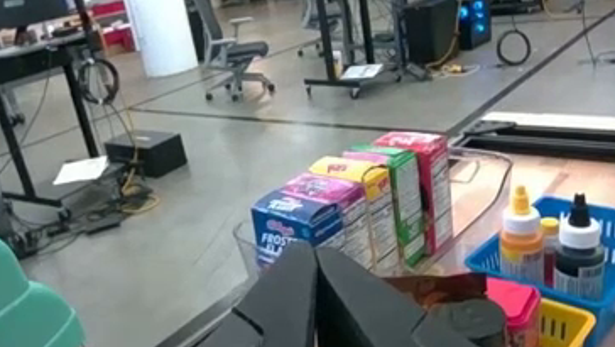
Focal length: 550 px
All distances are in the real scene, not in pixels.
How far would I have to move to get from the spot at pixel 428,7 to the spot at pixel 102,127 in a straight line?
Approximately 2.48 m
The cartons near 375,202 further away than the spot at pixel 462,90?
Nope
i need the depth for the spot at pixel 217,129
Approximately 3.93 m
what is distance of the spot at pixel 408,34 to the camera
Approximately 4.16 m
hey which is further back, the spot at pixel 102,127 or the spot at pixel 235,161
The spot at pixel 102,127
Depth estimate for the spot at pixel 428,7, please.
Approximately 3.96 m
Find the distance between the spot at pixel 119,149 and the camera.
Approximately 3.11 m
